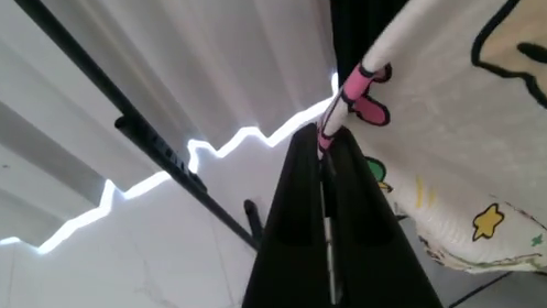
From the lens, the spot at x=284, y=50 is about 1125mm away.
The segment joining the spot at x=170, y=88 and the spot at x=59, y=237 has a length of 733mm.
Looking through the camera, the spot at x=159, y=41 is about 989mm away.
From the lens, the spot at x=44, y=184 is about 1230mm away.
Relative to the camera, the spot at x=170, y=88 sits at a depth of 1115mm.
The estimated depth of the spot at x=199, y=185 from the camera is 767mm.
